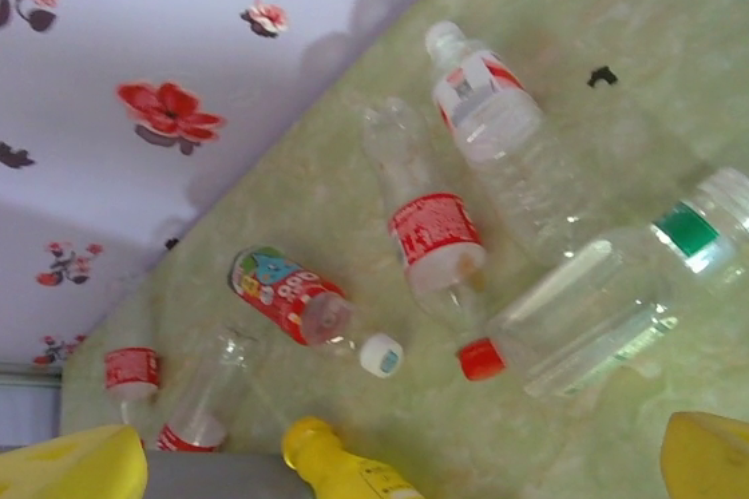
Prompt: Tap the small colourful-label bottle at pixel (288,297) on its right side, camera view. Does the small colourful-label bottle at pixel (288,297) end up closer or farther, relative to the red-label bottle at pixel (428,233)?
(a) farther
(b) closer
Response: a

Prompt: Reading the picture upward from its lower edge, which comes last, the red-label bottle at pixel (428,233) or the white cap at pixel (381,353)?
(a) the white cap
(b) the red-label bottle
Response: b

Prompt: Would you agree or disagree with calling it a mistake to say the red cap at pixel (479,357) is left of the gripper from the camera's view?
(a) agree
(b) disagree
Response: a

Prompt: Seen from the wrist camera, if a straight sideways move brings the gripper against the red cap at pixel (479,357), which side of the red cap at pixel (479,357), right or left, gets touched?
(a) right
(b) left
Response: b

Prompt: From the camera's perspective, should a hand pushing the small colourful-label bottle at pixel (288,297) sideways away from the gripper start on its left or right side?
(a) left
(b) right
Response: b

